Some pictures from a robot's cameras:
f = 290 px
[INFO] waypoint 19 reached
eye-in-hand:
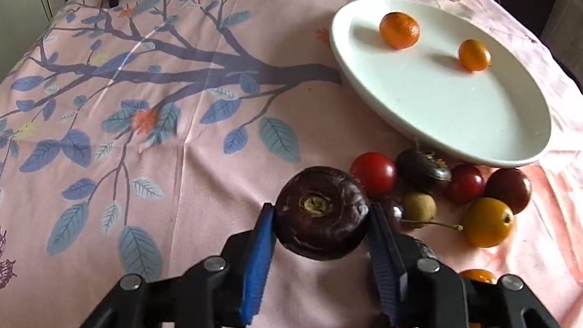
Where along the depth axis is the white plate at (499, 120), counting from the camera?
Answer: 0.257 m
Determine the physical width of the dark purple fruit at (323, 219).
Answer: 0.038 m
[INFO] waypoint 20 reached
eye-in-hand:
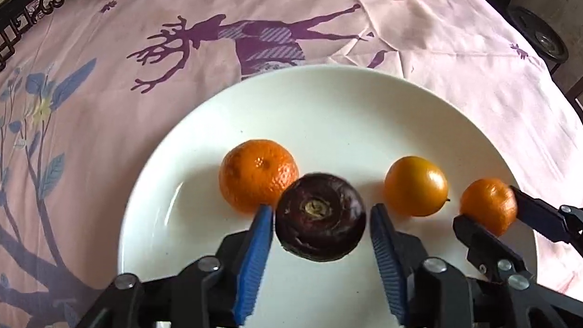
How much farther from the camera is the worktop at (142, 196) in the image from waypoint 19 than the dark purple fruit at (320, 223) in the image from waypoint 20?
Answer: 0.051 m
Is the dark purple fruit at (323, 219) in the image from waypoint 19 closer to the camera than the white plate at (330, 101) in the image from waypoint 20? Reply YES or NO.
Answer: YES
